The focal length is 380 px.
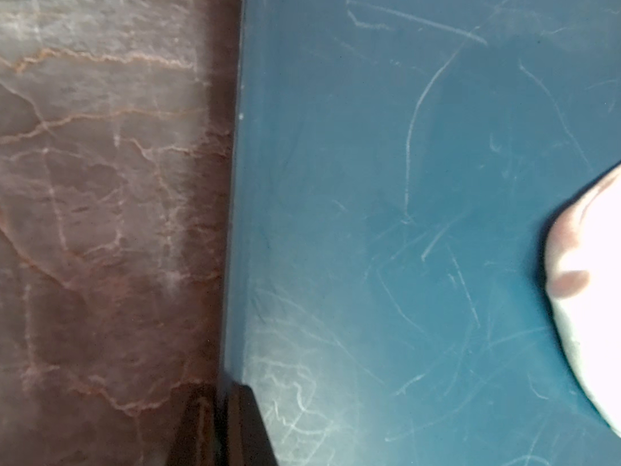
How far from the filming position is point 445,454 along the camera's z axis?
0.429ft

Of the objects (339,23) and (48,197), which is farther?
(339,23)

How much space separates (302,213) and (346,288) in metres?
0.023

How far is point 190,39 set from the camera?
91mm

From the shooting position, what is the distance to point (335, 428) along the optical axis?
113 millimetres

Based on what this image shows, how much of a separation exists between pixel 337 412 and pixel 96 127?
9.4cm

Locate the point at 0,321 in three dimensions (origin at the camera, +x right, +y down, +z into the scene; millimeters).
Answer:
(-70, 19, 76)

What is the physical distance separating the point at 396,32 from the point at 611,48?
8.9 cm

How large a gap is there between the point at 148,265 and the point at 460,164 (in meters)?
0.096

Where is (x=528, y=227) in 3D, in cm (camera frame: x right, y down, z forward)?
(6.7, -0.3, 14.2)

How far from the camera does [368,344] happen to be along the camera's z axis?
0.381ft

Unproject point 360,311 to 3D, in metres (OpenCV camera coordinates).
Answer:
(0.012, 0.020, 0.114)

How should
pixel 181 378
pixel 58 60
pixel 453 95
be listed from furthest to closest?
pixel 453 95
pixel 181 378
pixel 58 60

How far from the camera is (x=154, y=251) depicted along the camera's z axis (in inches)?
3.62

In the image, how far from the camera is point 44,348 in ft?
0.266

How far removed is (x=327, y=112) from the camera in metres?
0.106

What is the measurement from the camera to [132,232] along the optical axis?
3.50 inches

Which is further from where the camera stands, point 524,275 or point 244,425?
point 524,275

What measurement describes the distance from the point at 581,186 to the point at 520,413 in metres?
0.072

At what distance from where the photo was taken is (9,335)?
77mm

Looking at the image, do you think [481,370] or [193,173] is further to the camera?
[481,370]

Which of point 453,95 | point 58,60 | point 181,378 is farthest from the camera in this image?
point 453,95

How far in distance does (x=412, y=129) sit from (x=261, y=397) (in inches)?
3.18
